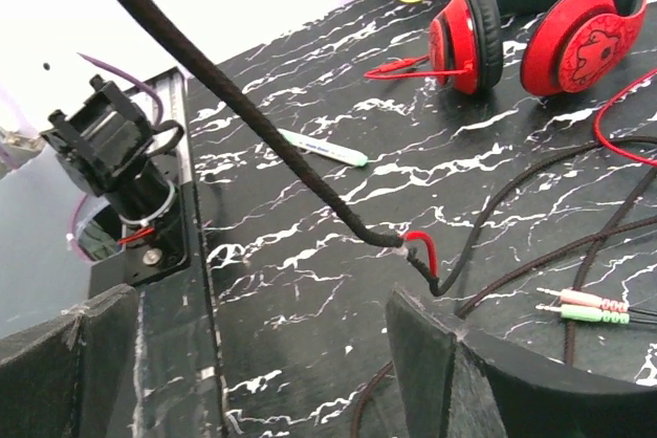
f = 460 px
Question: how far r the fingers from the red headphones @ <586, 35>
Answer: 35.0 cm

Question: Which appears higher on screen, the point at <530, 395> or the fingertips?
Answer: the fingertips

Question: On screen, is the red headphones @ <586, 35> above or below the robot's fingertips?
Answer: above

